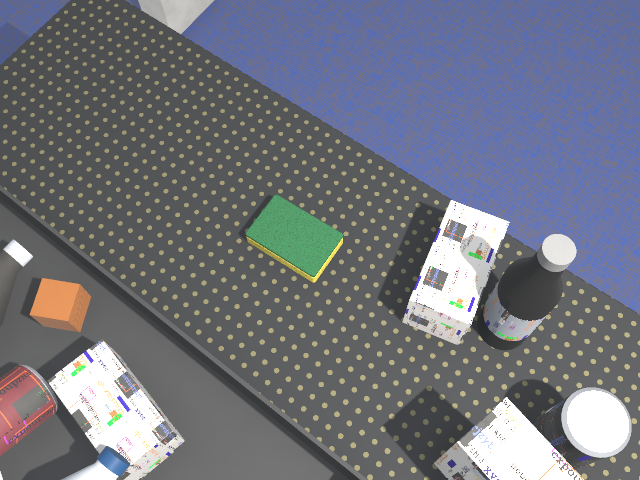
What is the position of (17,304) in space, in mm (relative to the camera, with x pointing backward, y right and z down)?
(-874, -361, 77)

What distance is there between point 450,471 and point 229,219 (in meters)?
0.398

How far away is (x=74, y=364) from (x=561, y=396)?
1.753 feet

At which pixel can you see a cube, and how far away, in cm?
[60, 305], 82.6 cm

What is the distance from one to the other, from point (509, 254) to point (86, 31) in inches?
25.96

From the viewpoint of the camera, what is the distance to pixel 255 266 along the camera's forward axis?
2.930 ft

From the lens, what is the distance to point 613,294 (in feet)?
6.131

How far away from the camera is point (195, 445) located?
2.646ft

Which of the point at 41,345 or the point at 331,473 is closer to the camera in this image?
the point at 331,473

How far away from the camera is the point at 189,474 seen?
794 millimetres

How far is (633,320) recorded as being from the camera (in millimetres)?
861

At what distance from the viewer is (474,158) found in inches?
79.96

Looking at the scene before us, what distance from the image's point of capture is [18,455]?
804 millimetres

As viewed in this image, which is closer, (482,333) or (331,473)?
(331,473)

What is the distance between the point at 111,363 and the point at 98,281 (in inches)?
5.96

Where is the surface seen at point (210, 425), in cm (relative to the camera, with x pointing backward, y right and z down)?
(-81.5, -12.2, 20.6)

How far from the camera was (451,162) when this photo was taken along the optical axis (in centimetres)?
202.7

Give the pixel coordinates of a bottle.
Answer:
(525, 294)

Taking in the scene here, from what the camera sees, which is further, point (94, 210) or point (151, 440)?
point (94, 210)
